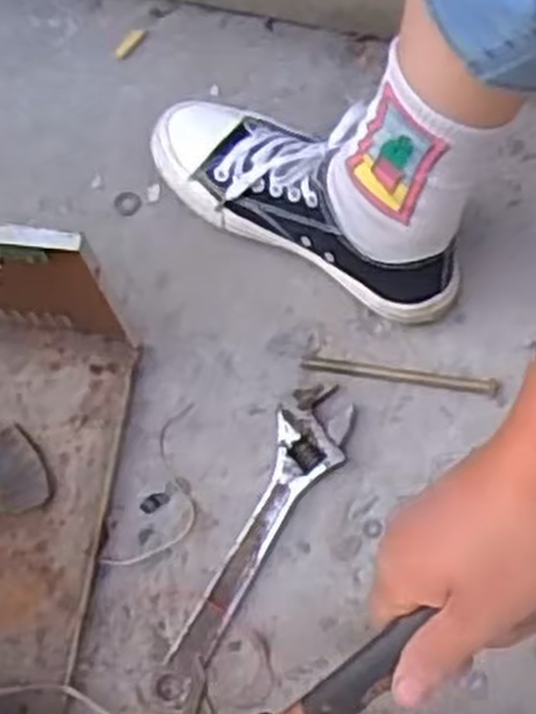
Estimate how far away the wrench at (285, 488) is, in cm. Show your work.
Edge pixels: (333, 386), (206, 664)
Actual span parallel to the image plane ~ 21.0 cm
Span in the image = sqrt((333 - 206)**2 + (664 - 386)**2) = 306 px
Focal length ~ 970 px
Depth = focal length * actual span / span in the image = 970 * 21.0 / 306 = 66.6 cm
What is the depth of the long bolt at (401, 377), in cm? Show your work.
Edge pixels: (300, 362), (501, 389)
Actual span parallel to the image plane ~ 14.9 cm
Span in the image = sqrt((501 - 300)**2 + (389 - 362)**2) = 203 px
Depth = focal length * actual span / span in the image = 970 * 14.9 / 203 = 71.2 cm
